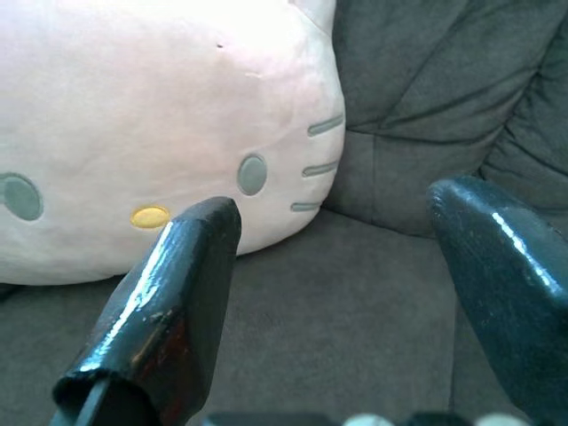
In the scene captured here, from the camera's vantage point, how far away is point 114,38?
246 mm

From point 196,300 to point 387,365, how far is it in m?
0.346

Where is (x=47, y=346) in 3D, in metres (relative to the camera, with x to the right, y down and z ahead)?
(-0.230, 0.138, 0.346)

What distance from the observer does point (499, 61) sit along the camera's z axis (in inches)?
15.63

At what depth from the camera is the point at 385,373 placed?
34.9 cm

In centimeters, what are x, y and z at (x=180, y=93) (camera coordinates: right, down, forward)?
(-7.7, -8.4, 26.8)

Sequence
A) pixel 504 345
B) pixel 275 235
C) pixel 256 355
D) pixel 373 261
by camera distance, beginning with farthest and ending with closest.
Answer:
pixel 373 261 → pixel 275 235 → pixel 256 355 → pixel 504 345

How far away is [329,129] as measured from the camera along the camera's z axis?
1.203ft

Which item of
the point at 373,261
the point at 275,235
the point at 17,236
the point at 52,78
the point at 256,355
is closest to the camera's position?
the point at 52,78

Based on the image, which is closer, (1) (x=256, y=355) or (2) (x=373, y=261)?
(1) (x=256, y=355)

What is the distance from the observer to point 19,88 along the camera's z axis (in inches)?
9.40

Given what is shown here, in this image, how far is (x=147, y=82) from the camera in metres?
0.258

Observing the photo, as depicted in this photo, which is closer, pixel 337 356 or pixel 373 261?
pixel 337 356

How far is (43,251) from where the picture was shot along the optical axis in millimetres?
296

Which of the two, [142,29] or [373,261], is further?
[373,261]

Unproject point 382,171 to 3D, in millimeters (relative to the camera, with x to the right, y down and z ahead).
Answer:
(130, -45, 471)

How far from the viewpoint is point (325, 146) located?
14.49 inches

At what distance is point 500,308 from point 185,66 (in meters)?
0.257

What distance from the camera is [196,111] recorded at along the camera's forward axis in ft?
0.905

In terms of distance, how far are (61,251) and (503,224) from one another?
1.071ft

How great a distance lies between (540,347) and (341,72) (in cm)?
41.9

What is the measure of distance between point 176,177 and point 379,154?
27.9 cm

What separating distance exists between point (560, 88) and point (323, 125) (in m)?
0.269
